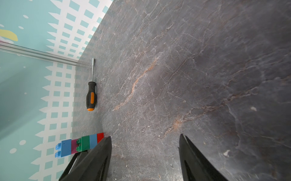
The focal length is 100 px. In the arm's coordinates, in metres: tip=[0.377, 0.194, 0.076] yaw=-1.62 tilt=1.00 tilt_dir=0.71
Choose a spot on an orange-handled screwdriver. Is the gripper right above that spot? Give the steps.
Orange-handled screwdriver: at (91, 97)
Going straight down, the gripper lands at: (178, 134)
Error right in the image ~ -0.304 m
Error up in the image ~ 0.067 m
Image right, in the arm's axes = (cos(yaw), sin(yaw)) = (cos(-1.62), sin(-1.62)) = (-0.049, -0.999)
Image up, in the arm's axes = (-sin(yaw), cos(yaw)) = (0.999, -0.049)
Move = error right * image right + error up * image up = -0.304 * (-0.049, -0.999) + 0.067 * (0.999, -0.049) = (0.082, 0.300) m
Target = tip + move = (0.377, 0.194) + (0.082, 0.300) = (0.459, 0.494) m
Length of the move = sqrt(0.082**2 + 0.300**2) = 0.311 m
Lined up (within 0.02 m)? 0.311 >= 0.02, so no
